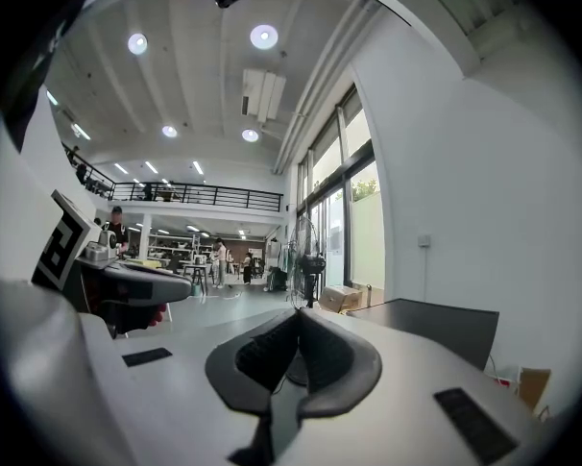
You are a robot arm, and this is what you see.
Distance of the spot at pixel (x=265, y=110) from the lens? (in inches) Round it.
146 inches
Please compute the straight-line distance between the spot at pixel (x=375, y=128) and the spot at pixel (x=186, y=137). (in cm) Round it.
680 centimeters
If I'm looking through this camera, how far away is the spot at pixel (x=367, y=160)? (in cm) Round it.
192 centimeters
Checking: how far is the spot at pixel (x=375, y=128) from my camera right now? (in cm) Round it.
134 centimeters
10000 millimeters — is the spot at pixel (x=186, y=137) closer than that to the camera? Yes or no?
yes
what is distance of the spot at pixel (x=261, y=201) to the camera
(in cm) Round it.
554 centimeters
